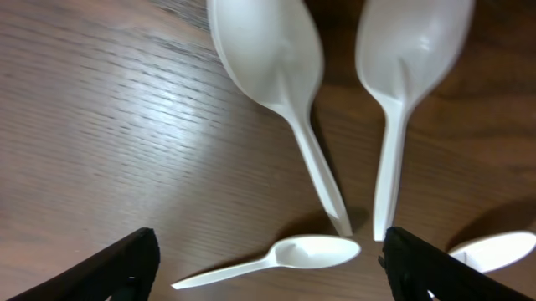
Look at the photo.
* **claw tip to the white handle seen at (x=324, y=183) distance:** 3 inches.
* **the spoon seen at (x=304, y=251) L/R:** Right.
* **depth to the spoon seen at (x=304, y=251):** 7 inches.
